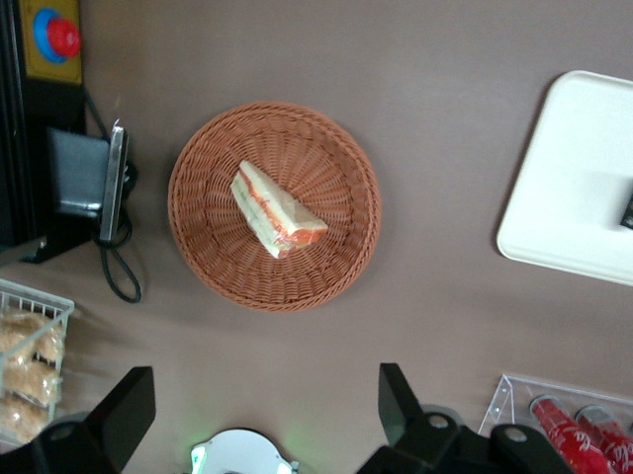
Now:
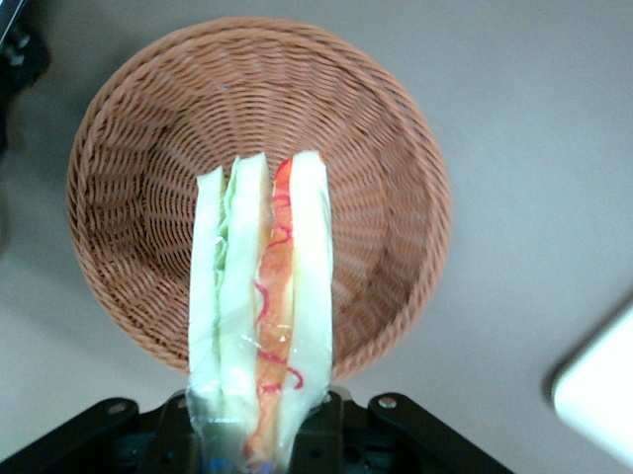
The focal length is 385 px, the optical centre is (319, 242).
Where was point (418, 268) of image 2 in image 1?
[367, 200]
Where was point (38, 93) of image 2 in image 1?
[138, 191]
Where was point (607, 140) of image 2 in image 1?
[452, 83]
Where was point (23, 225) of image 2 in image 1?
[153, 266]
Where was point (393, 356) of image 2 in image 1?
[388, 262]
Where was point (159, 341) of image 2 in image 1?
[248, 298]
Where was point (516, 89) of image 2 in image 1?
[385, 78]
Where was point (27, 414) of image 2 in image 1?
[193, 378]
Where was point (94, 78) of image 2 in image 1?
[162, 171]
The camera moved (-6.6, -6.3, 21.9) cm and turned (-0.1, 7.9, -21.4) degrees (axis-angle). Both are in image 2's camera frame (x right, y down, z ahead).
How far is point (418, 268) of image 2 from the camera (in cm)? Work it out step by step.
Match in image 1: (367, 200)
Lens distortion: small
Corrected for the turn = (367, 200) rotated by (0.1, -7.9, 21.4) degrees = (327, 210)
Disparity in x = 327 - 418 = -91 px
Pixels from centre = 327 - 319 = 8 px
Depth = (focal length × move right - pixels from centre × move ahead) / disparity = (385 × (-6.6) - 8 × 21.9) / (-91) = (-2541 - 175.2) / (-91) = -2716.2 / (-91) = 29.8 cm
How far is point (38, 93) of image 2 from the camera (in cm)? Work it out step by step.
Match in image 1: (138, 191)
Lens distortion: small
Corrected for the turn = (138, 191) rotated by (0.1, -7.9, 21.4) degrees = (104, 109)
Disparity in x = 104 - 38 = 66 px
Pixels from centre = 104 - 319 = -215 px
Depth = (focal length × move right - pixels from centre × move ahead) / disparity = (385 × (-6.6) - (-215) × 21.9) / 66 = (-2541 - (-4708.5)) / 66 = 2167.5 / 66 = 32.8 cm
